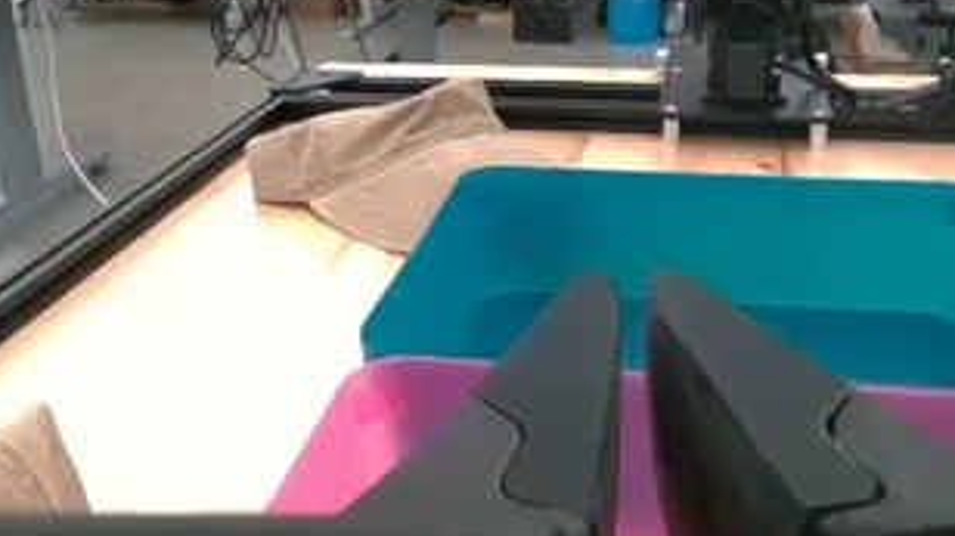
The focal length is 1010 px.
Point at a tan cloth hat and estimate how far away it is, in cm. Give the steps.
Pixel: (364, 165)
Opposite edges: (290, 204), (518, 143)
Size in pixels = sqrt((518 - 290)^2 + (204 - 143)^2) = 236 px
Real size: about 15.6 cm
Distance = focal length * real size / size in pixels = 1010 * 15.6 / 236 = 66.8 cm
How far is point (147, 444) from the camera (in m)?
0.421
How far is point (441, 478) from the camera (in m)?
0.063
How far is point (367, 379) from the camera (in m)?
0.314
